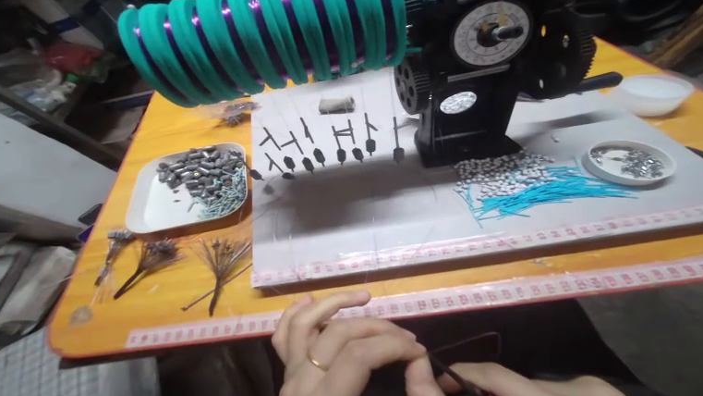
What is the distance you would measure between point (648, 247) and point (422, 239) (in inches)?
6.38

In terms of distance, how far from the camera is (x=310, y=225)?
269 millimetres

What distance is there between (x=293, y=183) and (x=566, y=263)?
0.236 metres

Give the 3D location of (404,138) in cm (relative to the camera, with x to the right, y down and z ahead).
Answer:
(5.6, -8.5, 31.5)

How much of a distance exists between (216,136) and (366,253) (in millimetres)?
295

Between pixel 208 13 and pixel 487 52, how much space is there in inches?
6.83

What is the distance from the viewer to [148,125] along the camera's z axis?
16.26 inches

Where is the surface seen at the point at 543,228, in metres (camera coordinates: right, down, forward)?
(0.144, 0.028, 0.251)

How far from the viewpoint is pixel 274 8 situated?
13.3cm

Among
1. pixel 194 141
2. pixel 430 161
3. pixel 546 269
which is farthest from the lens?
pixel 194 141

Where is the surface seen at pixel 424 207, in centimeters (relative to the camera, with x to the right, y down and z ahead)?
(6.1, 1.0, 26.9)

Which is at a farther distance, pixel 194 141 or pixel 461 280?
pixel 194 141

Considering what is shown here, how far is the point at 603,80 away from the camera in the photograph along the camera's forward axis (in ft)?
0.872

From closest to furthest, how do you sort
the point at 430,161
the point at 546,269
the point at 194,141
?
the point at 546,269 < the point at 430,161 < the point at 194,141

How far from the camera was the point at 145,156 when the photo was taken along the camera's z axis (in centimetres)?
37.3

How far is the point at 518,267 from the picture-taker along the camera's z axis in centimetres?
25.3

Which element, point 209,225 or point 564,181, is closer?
point 564,181

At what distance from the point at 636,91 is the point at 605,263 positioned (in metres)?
0.242

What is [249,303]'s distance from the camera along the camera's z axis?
254 mm

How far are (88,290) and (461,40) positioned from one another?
1.380 ft

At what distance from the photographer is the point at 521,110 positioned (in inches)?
12.56

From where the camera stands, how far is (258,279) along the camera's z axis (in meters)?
0.245

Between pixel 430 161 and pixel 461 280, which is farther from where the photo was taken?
pixel 430 161
